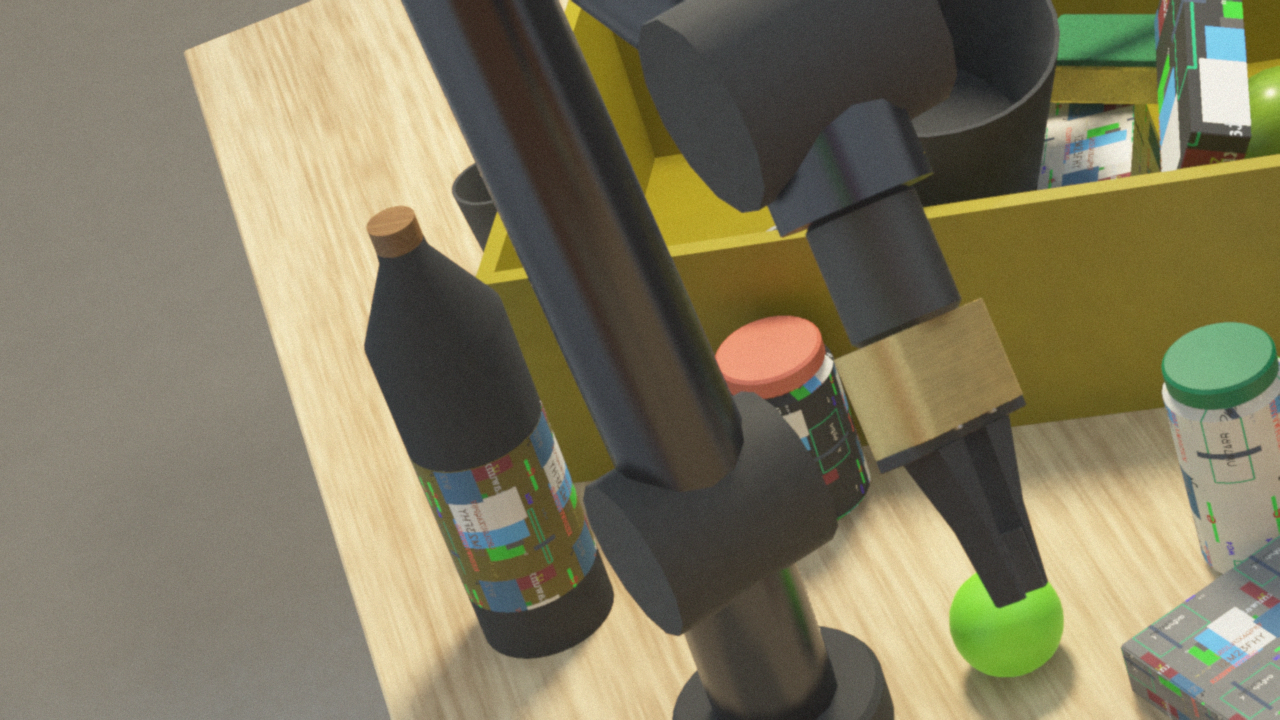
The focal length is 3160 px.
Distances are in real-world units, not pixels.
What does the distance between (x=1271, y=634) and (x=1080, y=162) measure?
1.415 ft

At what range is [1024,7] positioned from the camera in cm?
206.9

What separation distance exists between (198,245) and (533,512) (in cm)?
191.9

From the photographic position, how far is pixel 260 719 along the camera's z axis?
3023 millimetres

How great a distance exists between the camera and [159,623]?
10.480 ft

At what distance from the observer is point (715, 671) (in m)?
1.797

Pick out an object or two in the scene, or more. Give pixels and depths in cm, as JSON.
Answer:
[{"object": "bottle", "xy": [482, 446], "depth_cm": 189.8}]

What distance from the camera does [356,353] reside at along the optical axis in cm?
233.8

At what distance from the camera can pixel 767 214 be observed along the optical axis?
2.321 metres

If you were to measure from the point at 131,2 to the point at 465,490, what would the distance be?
259.3 centimetres

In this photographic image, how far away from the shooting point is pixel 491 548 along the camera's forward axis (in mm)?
1942

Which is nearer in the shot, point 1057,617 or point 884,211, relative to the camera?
point 884,211

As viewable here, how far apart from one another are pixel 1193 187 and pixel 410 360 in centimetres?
48.2

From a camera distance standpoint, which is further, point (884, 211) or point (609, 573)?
point (609, 573)

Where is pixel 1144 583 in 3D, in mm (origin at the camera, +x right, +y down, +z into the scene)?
(301, 133, 1885)

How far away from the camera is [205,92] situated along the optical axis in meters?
2.741

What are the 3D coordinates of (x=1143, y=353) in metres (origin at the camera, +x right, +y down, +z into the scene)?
(0.317, -0.004, 1.989)

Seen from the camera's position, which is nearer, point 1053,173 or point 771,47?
point 771,47
